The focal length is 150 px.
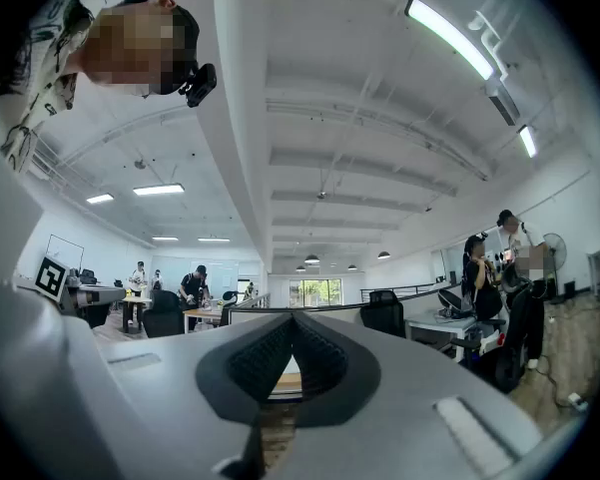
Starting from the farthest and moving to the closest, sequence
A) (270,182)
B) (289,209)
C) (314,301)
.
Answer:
(314,301), (289,209), (270,182)

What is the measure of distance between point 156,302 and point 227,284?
5177mm

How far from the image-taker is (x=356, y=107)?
1.358 meters

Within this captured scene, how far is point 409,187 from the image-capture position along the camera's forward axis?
3.805 m

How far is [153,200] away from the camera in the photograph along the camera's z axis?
348.4 centimetres

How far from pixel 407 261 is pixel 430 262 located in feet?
3.476

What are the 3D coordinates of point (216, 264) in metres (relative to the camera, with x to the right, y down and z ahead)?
(-3.388, 1.017, 5.589)

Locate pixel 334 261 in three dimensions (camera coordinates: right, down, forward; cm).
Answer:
(161.0, 100.8, 685.8)

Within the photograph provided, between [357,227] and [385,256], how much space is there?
170.3 centimetres

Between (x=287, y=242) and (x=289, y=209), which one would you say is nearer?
(x=289, y=209)

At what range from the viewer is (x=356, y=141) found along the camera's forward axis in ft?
7.964

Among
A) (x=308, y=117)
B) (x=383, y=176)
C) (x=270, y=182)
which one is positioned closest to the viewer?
(x=308, y=117)

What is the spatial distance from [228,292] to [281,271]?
4.597 metres

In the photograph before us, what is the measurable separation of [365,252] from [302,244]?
10.787 feet

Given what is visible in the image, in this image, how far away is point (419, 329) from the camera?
1.324 metres

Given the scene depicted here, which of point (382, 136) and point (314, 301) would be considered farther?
point (314, 301)

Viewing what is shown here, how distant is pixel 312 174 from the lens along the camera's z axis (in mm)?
3443

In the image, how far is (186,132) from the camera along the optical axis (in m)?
1.886

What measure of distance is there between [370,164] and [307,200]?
190.7 centimetres

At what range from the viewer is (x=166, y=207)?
3.976 m

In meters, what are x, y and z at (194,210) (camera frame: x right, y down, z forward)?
(-3.557, -1.018, 4.404)

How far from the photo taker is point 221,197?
12.820 ft
